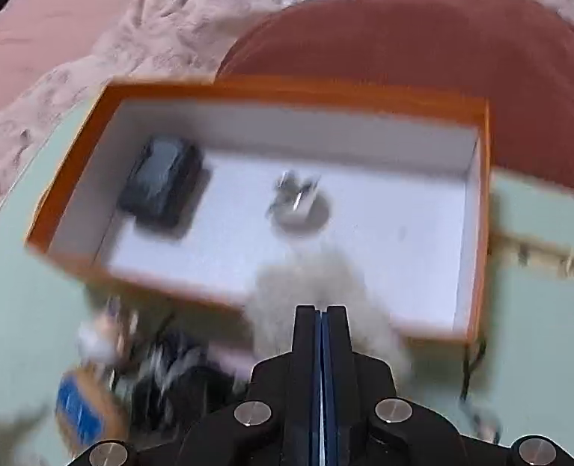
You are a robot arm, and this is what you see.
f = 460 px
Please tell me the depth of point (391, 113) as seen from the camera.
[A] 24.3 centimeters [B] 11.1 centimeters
[A]
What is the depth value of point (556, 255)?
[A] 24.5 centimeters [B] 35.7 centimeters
[A]
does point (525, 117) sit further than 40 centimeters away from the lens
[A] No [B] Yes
[A]
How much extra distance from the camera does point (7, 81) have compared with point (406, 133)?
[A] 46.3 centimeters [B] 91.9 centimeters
[A]
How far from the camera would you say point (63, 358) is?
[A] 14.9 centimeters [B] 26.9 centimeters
[B]
